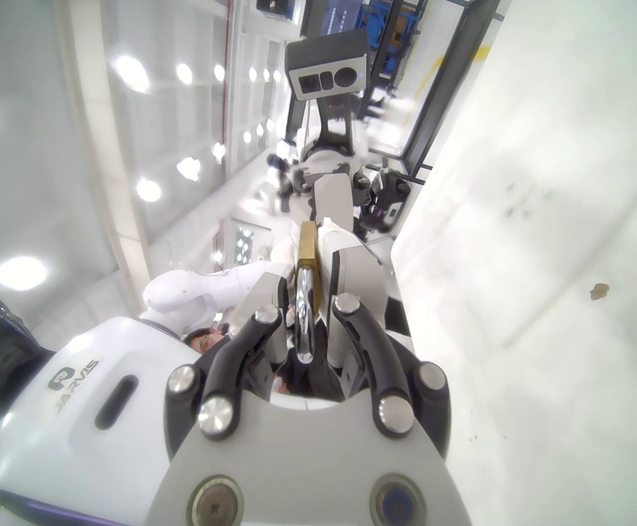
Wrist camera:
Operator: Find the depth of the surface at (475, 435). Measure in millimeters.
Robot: Around 232 millimeters
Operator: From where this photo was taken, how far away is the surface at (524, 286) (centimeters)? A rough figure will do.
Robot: Around 22 centimeters
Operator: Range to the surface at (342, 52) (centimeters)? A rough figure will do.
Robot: Around 17 centimeters
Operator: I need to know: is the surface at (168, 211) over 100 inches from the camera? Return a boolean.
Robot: True
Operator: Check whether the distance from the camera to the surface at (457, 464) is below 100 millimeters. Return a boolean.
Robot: False
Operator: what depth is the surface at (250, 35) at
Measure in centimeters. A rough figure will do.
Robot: Around 405 centimeters
